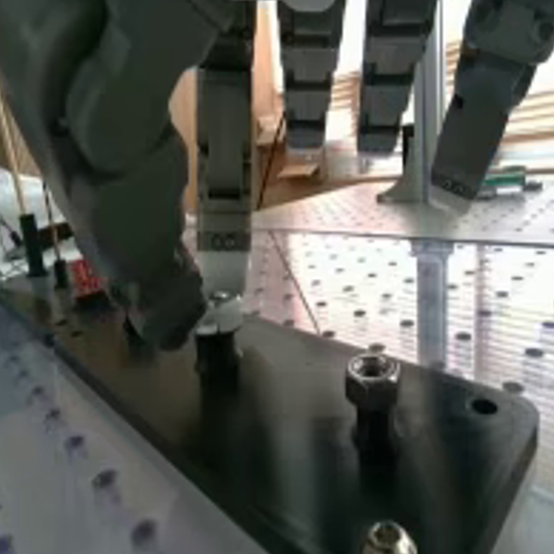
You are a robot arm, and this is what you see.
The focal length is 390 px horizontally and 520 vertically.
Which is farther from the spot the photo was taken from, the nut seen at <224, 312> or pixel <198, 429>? The nut seen at <224, 312>, I'd say.
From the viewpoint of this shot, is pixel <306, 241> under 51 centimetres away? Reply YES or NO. YES
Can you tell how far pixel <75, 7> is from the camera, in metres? Approximately 0.063 metres.
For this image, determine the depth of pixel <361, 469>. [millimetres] The camera is 90 millimetres from pixel <361, 469>.
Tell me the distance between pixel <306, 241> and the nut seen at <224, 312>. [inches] Roughly 9.0 inches.
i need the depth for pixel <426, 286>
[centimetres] Around 21.1 centimetres.
